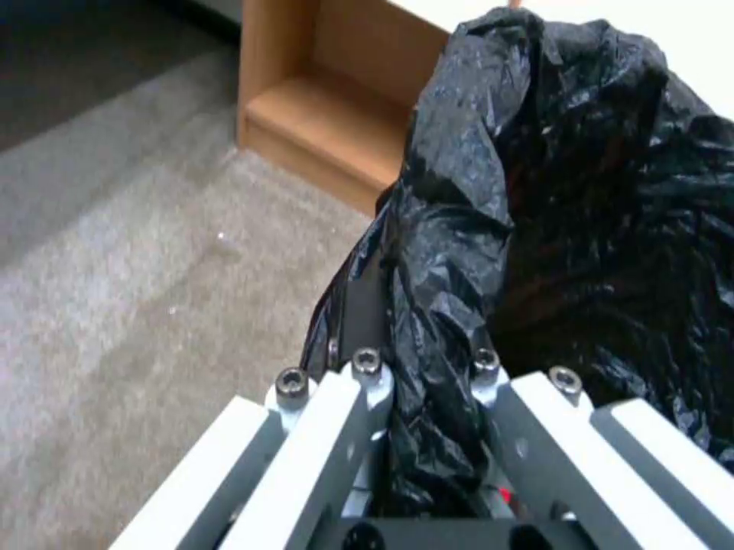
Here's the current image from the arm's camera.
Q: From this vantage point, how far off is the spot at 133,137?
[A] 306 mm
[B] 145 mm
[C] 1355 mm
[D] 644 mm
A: [D] 644 mm
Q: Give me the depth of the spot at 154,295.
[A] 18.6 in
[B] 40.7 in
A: [A] 18.6 in
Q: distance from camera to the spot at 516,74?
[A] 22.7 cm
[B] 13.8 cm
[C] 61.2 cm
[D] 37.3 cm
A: [B] 13.8 cm
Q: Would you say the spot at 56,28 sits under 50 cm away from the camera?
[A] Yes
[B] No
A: [B] No
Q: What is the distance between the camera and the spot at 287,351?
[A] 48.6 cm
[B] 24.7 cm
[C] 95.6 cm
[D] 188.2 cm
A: [A] 48.6 cm
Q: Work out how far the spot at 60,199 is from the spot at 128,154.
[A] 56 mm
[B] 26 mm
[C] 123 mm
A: [C] 123 mm
